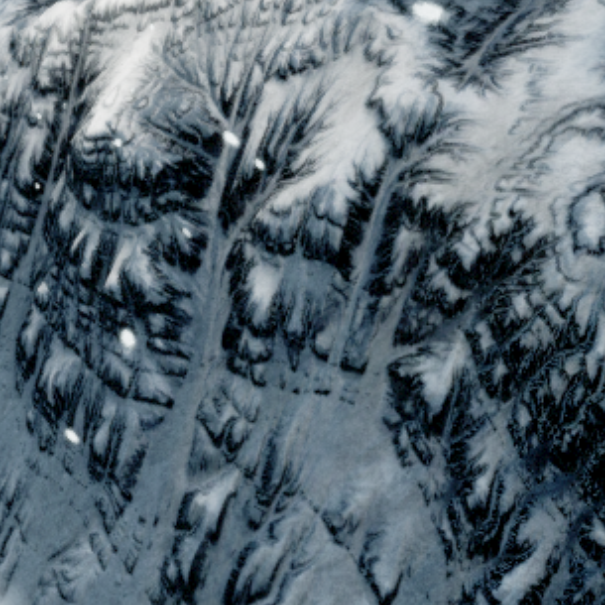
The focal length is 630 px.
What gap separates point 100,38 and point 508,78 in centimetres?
292

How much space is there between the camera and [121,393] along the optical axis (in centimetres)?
368

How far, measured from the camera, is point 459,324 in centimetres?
254

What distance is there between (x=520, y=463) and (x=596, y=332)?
53cm

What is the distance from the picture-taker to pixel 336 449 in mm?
2924

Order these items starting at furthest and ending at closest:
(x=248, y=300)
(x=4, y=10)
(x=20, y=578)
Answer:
(x=4, y=10), (x=20, y=578), (x=248, y=300)

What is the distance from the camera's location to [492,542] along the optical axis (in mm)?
2360

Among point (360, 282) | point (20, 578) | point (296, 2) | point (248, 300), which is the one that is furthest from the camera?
point (20, 578)

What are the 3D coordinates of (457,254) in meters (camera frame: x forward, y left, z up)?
(2.50, -0.59, 0.20)

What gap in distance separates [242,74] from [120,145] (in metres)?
0.86

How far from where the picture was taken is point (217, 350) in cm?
347

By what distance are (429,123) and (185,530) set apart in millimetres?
2329

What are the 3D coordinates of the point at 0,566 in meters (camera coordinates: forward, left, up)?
(4.14, 1.92, -1.64)

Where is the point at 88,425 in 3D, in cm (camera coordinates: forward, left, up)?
(388, 131, -72)

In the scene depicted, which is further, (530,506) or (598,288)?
(530,506)

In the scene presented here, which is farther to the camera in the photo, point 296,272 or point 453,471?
point 296,272

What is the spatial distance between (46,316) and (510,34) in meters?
3.33

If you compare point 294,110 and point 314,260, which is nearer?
point 314,260

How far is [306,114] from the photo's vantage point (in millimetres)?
3370

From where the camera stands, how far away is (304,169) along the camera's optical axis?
3.21 m

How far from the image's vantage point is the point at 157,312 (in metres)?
3.59

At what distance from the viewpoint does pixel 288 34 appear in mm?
3537

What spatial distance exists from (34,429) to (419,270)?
2.87 metres
